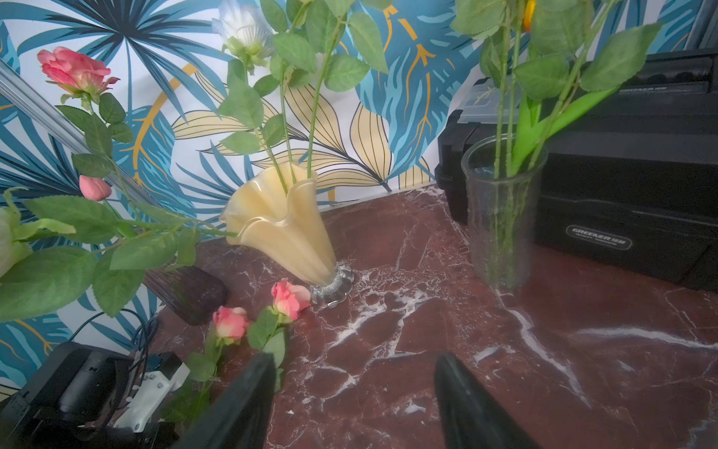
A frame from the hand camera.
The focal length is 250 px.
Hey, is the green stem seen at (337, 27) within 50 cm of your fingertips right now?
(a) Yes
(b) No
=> (a)
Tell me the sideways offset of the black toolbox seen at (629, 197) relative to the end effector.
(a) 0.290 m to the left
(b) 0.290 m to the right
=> (b)
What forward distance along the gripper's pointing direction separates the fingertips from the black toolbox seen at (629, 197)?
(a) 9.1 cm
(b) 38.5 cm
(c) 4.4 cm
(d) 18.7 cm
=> (d)
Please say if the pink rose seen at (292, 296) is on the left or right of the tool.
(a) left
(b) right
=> (a)
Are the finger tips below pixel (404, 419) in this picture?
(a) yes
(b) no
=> (b)
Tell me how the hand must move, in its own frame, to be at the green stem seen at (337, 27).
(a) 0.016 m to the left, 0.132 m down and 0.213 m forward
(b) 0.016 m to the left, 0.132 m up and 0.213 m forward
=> (b)
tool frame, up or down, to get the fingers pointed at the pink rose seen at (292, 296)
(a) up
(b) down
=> (b)
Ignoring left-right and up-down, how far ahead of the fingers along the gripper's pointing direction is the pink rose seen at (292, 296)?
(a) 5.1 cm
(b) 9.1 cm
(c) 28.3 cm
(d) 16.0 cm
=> (c)
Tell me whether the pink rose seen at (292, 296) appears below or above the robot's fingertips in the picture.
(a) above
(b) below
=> (a)
